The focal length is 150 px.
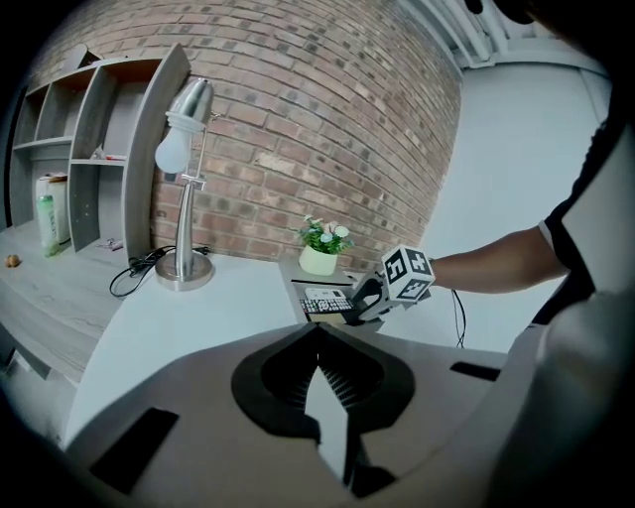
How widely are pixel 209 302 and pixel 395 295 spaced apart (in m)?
0.38

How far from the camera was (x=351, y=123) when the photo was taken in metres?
0.45

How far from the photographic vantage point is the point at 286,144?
1.367ft

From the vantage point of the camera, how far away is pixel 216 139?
0.34 m

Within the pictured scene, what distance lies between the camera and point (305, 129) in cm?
41.4

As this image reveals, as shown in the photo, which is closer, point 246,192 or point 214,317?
point 214,317

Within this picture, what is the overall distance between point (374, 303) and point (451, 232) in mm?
871

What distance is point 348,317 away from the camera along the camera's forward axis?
37.8 centimetres

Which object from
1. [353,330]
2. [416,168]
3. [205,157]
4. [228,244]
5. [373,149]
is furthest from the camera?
[416,168]

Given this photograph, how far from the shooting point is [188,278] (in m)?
0.29

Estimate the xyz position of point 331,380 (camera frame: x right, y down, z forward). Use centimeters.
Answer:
(1.2, 9.1, 8.5)

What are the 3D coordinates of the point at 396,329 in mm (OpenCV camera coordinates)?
(264, 256, 418)

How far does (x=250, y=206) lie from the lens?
0.46 meters

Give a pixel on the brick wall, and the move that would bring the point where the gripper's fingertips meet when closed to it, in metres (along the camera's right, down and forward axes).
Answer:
(326, 119), offset (0.034, -0.510, 0.310)

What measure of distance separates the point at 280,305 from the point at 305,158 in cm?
46.6

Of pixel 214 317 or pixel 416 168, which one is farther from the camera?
pixel 416 168

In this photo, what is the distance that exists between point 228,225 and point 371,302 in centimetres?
58.5

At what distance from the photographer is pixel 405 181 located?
0.66 meters
